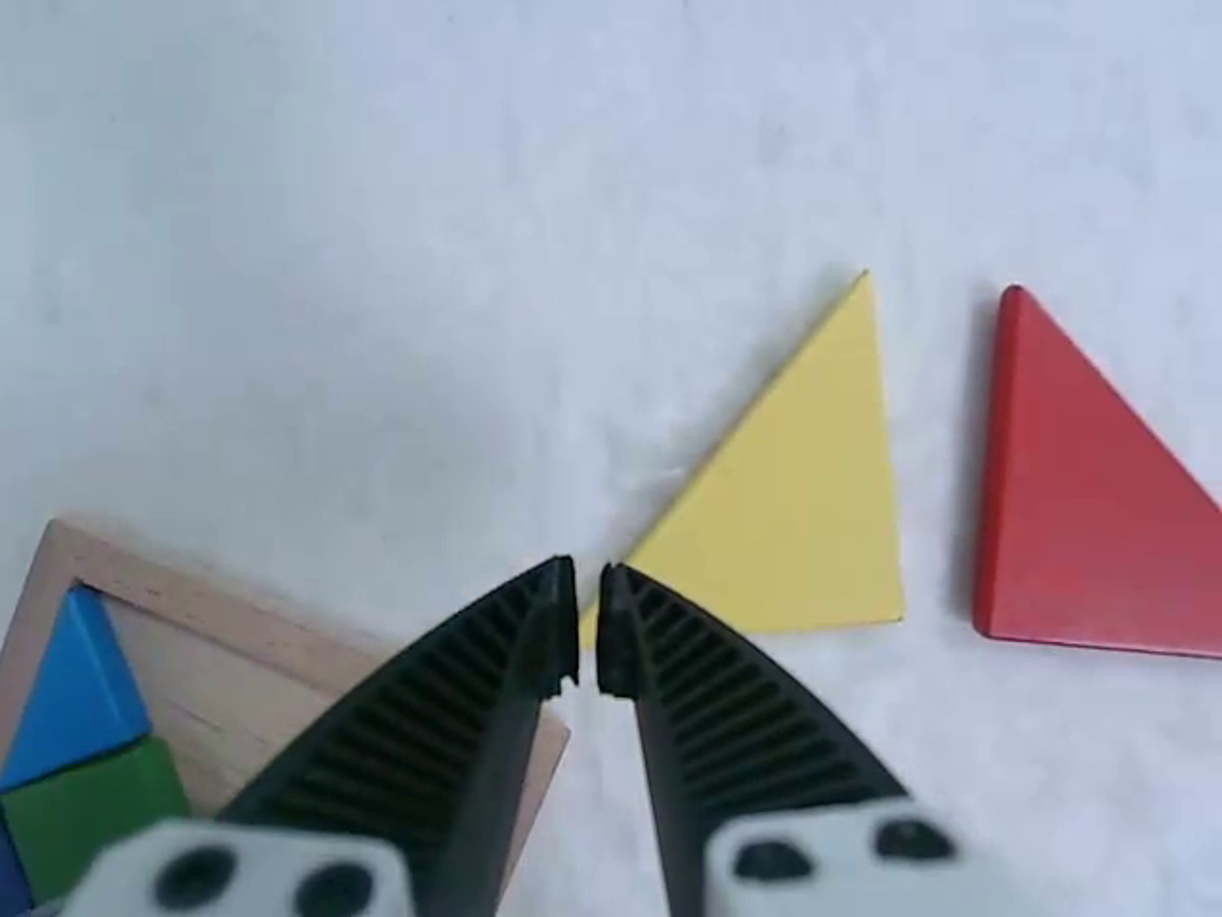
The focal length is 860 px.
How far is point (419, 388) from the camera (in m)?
0.194
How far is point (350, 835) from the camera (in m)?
0.081
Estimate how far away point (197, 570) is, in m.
0.203
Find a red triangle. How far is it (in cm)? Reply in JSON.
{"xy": [1077, 488], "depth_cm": 16.8}
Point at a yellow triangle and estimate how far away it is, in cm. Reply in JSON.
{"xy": [793, 509], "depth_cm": 17.7}
